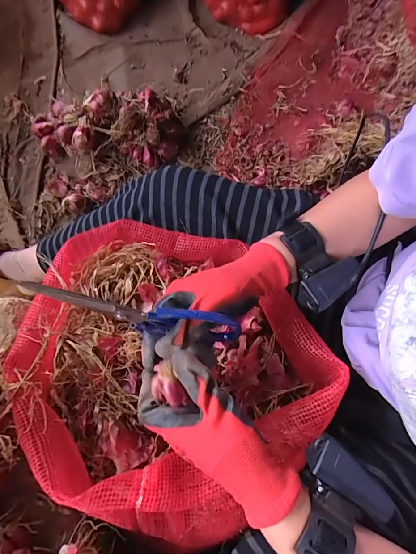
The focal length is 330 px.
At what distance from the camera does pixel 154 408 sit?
1.007ft

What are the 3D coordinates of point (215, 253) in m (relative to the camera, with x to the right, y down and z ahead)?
(0.010, -0.032, 0.440)

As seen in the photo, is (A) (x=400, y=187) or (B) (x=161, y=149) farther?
(B) (x=161, y=149)

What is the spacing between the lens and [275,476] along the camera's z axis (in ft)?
0.832

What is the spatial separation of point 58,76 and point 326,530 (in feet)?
3.631

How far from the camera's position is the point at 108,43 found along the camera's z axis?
0.937 metres

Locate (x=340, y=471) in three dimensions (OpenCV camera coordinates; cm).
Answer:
(10.7, 15.7, 26.5)

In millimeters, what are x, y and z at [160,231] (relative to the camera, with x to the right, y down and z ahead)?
(-63, -61, 438)

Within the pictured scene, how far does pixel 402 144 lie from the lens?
0.980 feet

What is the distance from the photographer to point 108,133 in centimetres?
75.9

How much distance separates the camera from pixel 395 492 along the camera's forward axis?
0.311 m

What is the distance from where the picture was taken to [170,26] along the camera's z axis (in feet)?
3.315

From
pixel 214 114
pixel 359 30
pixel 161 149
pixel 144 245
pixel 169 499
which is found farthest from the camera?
pixel 359 30

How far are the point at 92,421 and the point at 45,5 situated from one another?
1.154 m

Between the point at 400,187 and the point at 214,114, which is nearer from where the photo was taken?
the point at 400,187

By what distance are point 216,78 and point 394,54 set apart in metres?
0.481

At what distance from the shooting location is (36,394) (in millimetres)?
306

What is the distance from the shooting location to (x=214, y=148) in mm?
864

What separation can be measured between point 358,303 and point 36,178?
0.780 meters

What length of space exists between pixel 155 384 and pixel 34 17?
3.788 feet

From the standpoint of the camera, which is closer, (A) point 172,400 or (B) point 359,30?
(A) point 172,400

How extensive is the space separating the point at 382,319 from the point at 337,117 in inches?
30.26

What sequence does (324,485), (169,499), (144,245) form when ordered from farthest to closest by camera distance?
(144,245)
(169,499)
(324,485)
